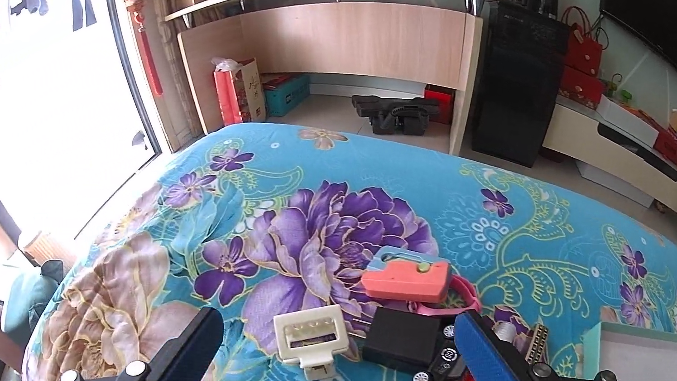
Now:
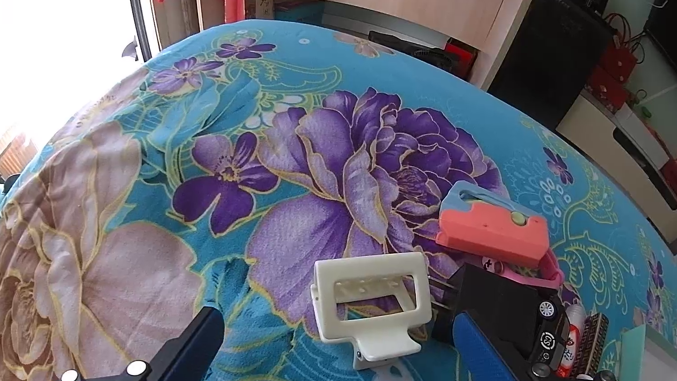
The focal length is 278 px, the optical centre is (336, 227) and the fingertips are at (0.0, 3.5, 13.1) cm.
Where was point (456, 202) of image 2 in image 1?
[377, 264]
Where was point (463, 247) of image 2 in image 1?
[381, 295]
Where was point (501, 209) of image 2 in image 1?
[411, 262]
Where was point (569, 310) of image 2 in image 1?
[498, 327]
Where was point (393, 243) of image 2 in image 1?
[334, 300]
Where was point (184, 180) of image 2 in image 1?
[200, 273]
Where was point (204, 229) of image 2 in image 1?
[216, 303]
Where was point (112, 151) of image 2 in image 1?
[148, 255]
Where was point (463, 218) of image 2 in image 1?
[377, 275]
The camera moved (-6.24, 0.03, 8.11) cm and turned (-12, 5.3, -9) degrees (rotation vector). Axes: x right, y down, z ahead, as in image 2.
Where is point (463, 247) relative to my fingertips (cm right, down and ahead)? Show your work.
In image 1: (381, 295)
Lens distortion: too large to triangulate
Estimated depth ≈ 14.6 cm
Right of the camera ≈ 7.2 cm
Down from the camera ≈ 1.1 cm
Offset = (right, down, depth) − fingertips = (7.2, 1.1, 14.6) − (0.0, 3.5, 13.1) = (7.2, -2.4, 1.5) cm
Between the fingers? no
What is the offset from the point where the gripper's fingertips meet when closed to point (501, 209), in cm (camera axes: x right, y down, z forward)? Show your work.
In image 1: (411, 262)
Lens distortion: too large to triangulate
Estimated depth ≈ 14.8 cm
Right of the camera ≈ 10.0 cm
Down from the camera ≈ -1.1 cm
Offset = (right, down, depth) − fingertips = (10.0, -1.1, 14.8) − (0.0, 3.5, 13.1) = (10.0, -4.6, 1.7) cm
Between the fingers? no
